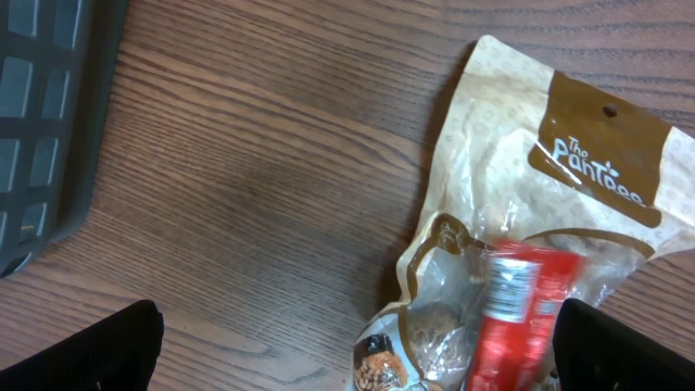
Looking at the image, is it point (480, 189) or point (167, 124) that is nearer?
point (480, 189)

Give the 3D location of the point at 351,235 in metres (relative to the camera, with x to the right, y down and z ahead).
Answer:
(0.001, 0.024, 0.226)

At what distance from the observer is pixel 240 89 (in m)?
0.22

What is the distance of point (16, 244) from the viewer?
18.3 cm

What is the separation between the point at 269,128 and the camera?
8.75 inches

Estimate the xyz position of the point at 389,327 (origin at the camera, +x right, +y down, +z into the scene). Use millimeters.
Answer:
(23, 75, 201)

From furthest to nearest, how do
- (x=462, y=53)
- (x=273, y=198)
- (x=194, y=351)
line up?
1. (x=194, y=351)
2. (x=273, y=198)
3. (x=462, y=53)

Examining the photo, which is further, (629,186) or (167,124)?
(167,124)

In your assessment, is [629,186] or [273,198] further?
[273,198]

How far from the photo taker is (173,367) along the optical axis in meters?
0.25

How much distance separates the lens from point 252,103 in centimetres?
22.1

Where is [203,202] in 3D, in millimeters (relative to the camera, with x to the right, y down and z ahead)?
(-97, 4, 234)

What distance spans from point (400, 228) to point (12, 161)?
0.666ft

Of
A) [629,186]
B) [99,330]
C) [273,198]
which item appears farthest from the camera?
[273,198]

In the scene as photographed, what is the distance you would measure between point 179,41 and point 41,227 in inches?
5.30

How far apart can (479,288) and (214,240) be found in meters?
0.17

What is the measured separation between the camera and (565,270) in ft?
0.57

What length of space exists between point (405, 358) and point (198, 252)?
0.15 metres

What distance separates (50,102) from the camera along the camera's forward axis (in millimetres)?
175

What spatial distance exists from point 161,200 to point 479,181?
0.663 feet

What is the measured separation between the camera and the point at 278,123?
0.725 feet

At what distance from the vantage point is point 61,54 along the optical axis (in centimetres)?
17.3

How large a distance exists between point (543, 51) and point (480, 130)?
65 mm
